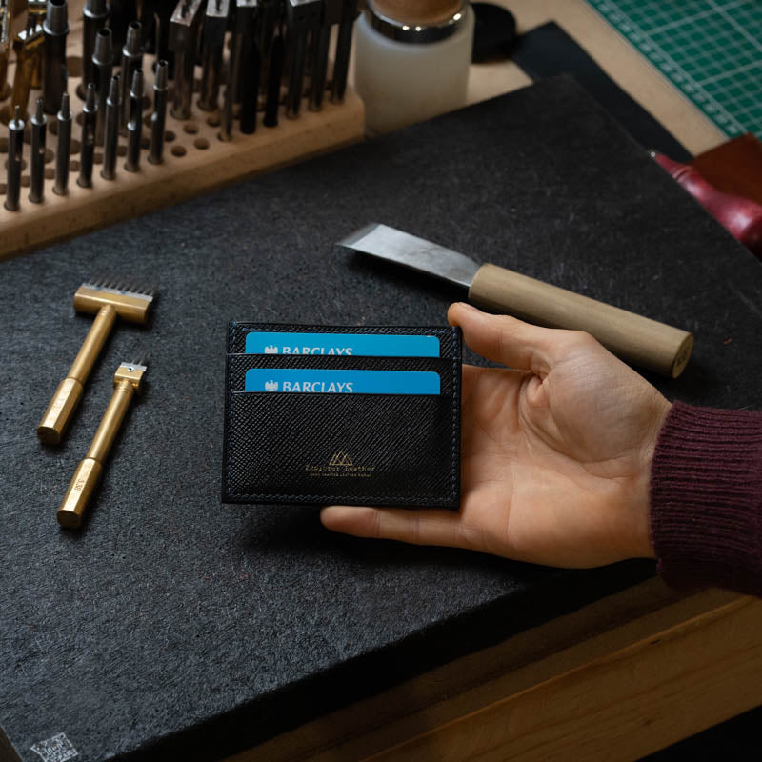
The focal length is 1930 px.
Farther one, the black leather card holder at x=343, y=428 or point x=390, y=193? Reply in plain English.
Probably point x=390, y=193.
Need depth of the blue barclays card at x=341, y=382 from the camera. Reply in plain English.
Approximately 885 mm.
How far does the camera sit from point x=608, y=464? Reply in plain English.
Estimated at 883 mm.
Distance from camera to the brass pricking iron at x=101, y=445: does it exceed 600 mm?
Yes
Depth of the knitted cuff at x=707, y=496 from the viewer? Reply in plain English.
Maybe 847 mm.
Determine whether point x=150, y=509 is positioned at a distance of less than 390 mm from the camera.
No
Distance between the knitted cuff at x=707, y=496 and the black leather card holder at x=343, y=428 please
Reply in plain English.
My estimate is 165 mm.
